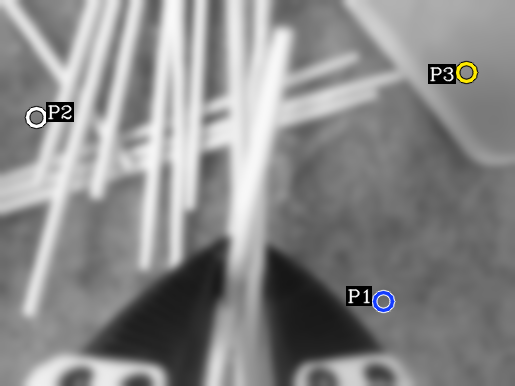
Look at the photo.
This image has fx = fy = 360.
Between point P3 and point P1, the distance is 10.9 centimeters.
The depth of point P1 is 16.9 centimeters.
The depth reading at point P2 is 15.2 centimeters.
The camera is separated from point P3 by 16.0 centimeters.
